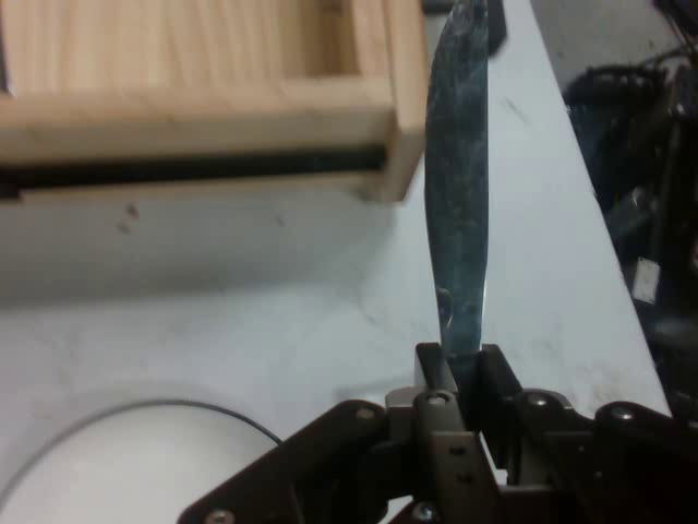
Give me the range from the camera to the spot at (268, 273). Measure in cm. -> 37.0cm.
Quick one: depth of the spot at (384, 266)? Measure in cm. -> About 37.3cm from the camera.
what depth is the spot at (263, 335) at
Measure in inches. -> 14.2in from the camera.
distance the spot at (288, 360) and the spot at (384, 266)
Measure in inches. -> Just about 2.9in.
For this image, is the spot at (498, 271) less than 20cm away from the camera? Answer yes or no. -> No
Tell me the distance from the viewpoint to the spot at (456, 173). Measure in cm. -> Somewhere near 16.8cm.
